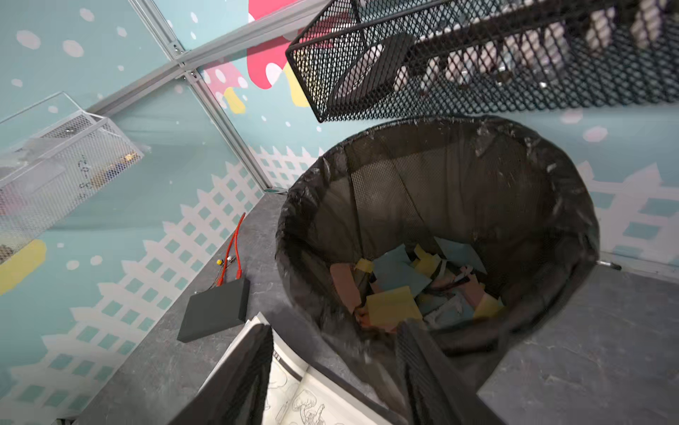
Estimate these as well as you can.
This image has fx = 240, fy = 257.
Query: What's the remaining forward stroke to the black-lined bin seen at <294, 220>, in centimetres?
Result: Roughly 18.0 cm
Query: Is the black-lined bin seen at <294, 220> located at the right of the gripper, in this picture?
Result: No
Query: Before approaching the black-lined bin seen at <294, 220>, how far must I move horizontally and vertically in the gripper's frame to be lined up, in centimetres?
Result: 4.9 cm to the left, 5.1 cm down
